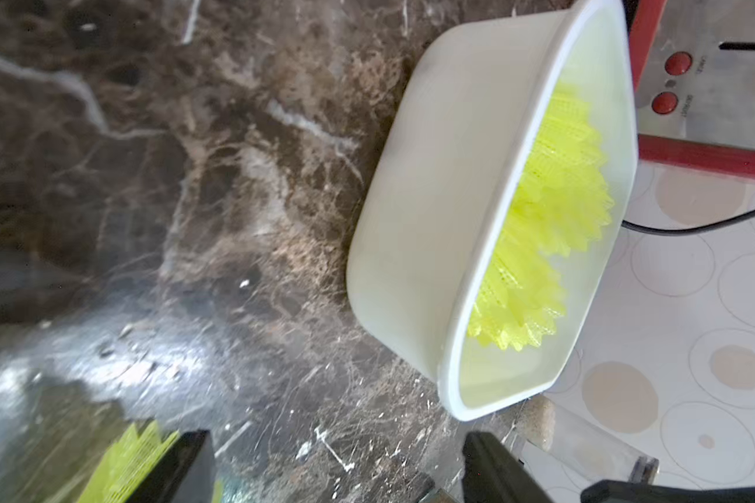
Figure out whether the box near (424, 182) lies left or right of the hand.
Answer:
Right.
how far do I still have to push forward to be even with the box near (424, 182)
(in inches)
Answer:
2.9 inches.
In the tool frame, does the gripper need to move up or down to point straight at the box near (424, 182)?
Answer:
Up.
